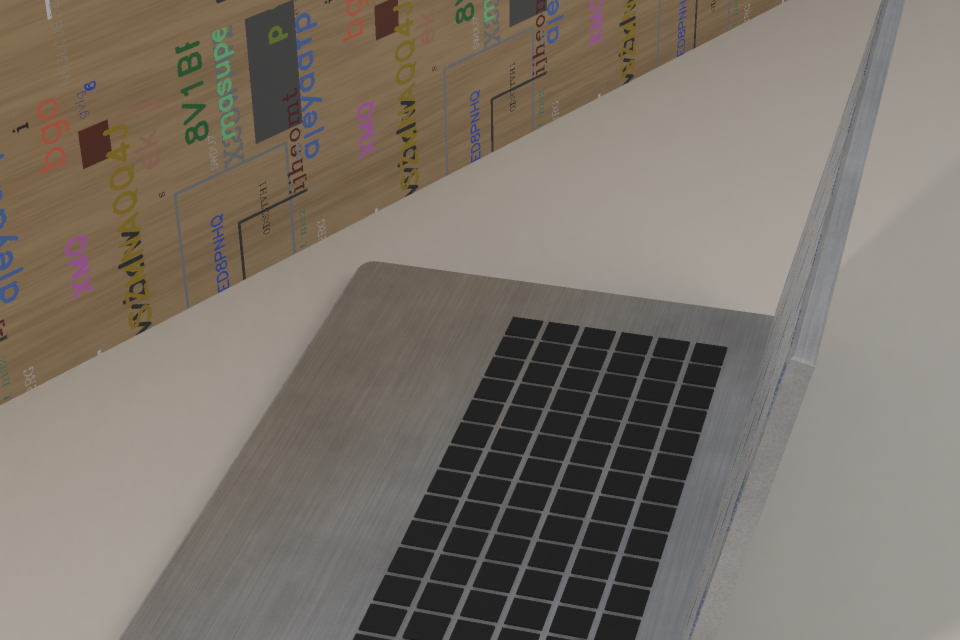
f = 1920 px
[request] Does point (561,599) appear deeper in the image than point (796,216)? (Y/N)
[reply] N
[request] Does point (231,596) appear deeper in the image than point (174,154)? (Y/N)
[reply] N
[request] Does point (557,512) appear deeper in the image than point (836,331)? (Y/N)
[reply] N
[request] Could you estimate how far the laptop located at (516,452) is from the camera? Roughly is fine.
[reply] 89 centimetres
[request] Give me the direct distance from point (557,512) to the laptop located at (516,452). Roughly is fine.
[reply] 5 centimetres
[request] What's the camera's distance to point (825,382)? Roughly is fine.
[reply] 96 centimetres
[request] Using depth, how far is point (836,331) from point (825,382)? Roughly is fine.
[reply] 5 centimetres
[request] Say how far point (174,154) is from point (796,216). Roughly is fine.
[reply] 36 centimetres
